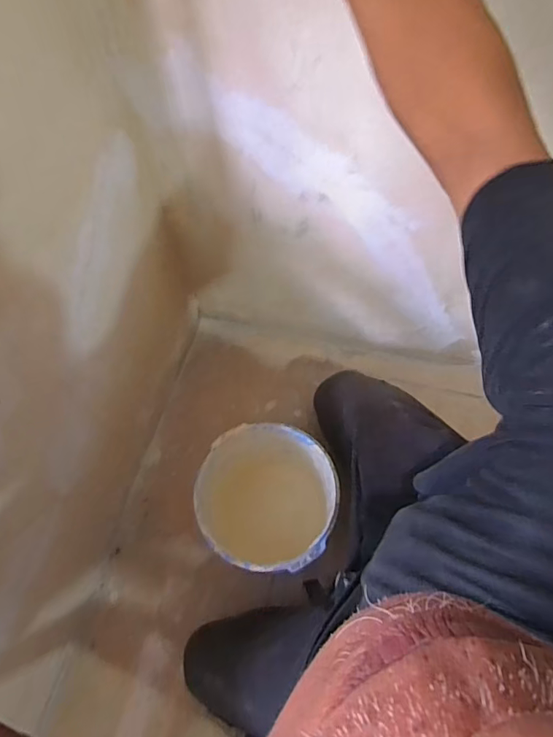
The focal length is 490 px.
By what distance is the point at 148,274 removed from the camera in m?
0.773

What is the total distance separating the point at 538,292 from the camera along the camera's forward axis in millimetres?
254

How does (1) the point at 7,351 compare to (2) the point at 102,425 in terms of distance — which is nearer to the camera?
(1) the point at 7,351

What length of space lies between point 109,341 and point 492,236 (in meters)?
0.560

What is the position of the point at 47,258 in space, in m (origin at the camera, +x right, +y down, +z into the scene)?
(-0.255, -0.123, 0.549)

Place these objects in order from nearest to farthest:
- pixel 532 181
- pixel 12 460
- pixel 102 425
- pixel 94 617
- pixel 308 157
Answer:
pixel 532 181 < pixel 12 460 < pixel 308 157 < pixel 102 425 < pixel 94 617

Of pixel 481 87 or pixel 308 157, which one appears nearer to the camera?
pixel 481 87

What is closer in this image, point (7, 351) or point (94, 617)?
point (7, 351)

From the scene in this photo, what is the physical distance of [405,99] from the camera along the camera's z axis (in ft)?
1.069

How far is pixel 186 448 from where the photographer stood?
3.110 feet

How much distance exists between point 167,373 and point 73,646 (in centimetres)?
47.9

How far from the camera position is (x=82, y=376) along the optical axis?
663mm

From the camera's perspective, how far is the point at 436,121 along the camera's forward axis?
0.320 m

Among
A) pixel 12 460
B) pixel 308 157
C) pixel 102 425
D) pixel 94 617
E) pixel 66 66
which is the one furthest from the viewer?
pixel 94 617

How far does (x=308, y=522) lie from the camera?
90.2cm

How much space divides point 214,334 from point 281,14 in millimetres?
604

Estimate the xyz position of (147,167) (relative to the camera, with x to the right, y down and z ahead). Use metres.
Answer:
(-0.178, -0.277, 0.678)

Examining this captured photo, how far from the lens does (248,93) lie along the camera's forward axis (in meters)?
0.560

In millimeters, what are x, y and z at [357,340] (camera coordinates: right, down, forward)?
(163, -56, 989)

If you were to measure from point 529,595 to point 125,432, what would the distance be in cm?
69.6

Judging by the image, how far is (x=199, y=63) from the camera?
53.8 centimetres

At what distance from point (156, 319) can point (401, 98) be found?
1.909 ft

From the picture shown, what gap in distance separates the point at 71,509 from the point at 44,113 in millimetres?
503
